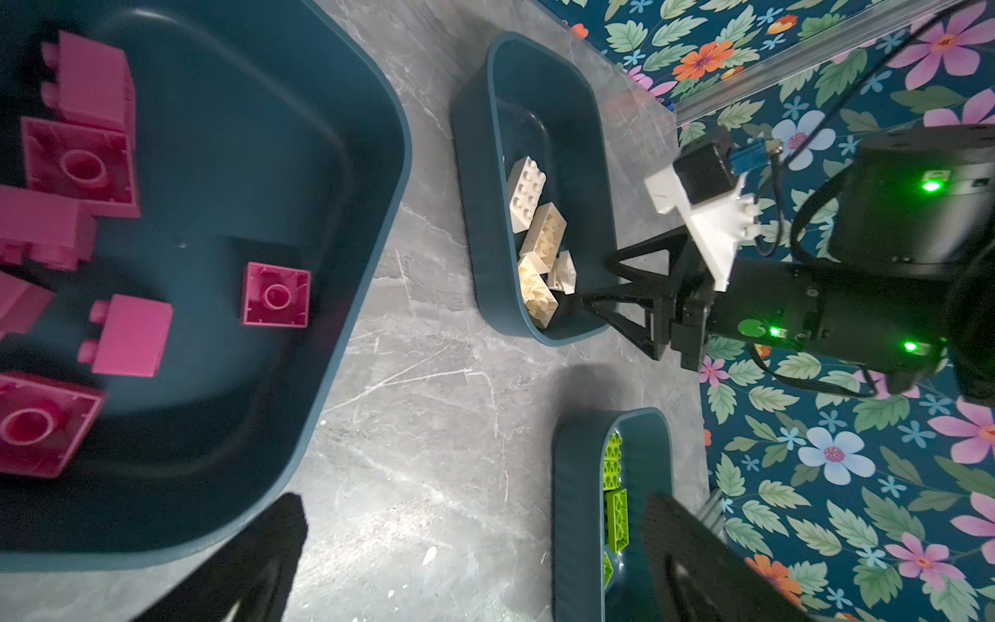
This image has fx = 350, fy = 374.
Taken left-right from the claw, the magenta square at (278,288) is located 115 millimeters to the left.
The horizontal offset in the image from the tool tip to the green brick at (616,497) is 172 millimeters to the right.
Moving straight along its axis, the tool tip reaches the level of the green brick at (616,497) after 224 millimeters.
